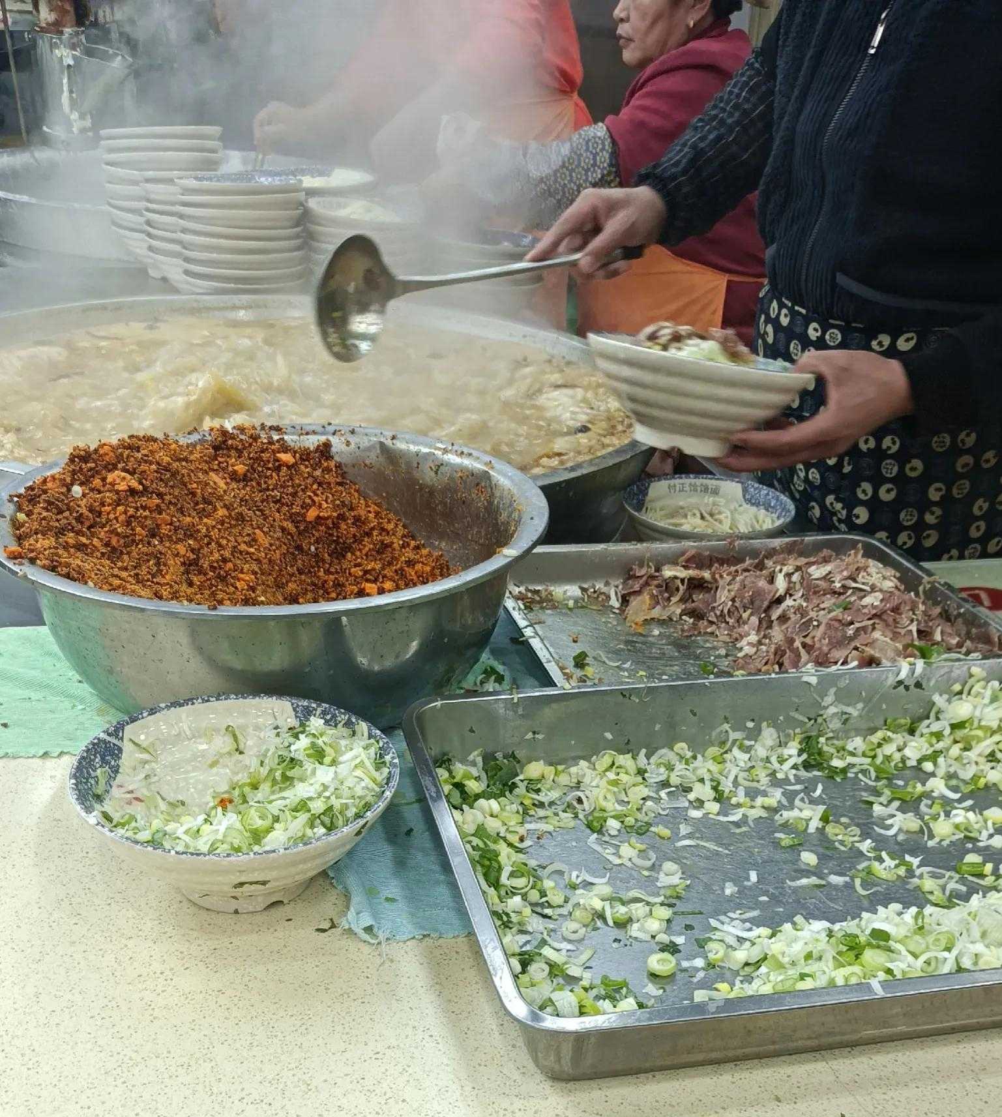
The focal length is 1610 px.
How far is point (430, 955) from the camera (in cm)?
95.7
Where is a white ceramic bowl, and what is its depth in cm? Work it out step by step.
Pixel: (228, 868)
Edges: (70, 783), (364, 830)
Apparent size = √((364 - 70)² + (830 - 783)²) = 298 px
Real size ≈ 17.3 cm
Depth = focal length × real size / apparent size = 1610 × 17.3 / 298 = 93.5 cm
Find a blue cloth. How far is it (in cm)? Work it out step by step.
Pixel: (412, 844)
Edges: (372, 941), (513, 625)
Apparent size = √((513 - 372)² + (941 - 625)²) = 346 px
Real size ≈ 21.7 cm
Depth = focal length × real size / apparent size = 1610 × 21.7 / 346 = 101.0 cm
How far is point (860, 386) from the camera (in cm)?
127.5
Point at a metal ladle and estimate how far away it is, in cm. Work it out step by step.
Pixel: (378, 285)
Edges: (317, 307), (641, 249)
Apparent size = √((641 - 317)² + (307 - 249)²) = 329 px
Real size ≈ 28.2 cm
Depth = focal length × real size / apparent size = 1610 × 28.2 / 329 = 138.0 cm
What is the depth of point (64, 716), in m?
1.14
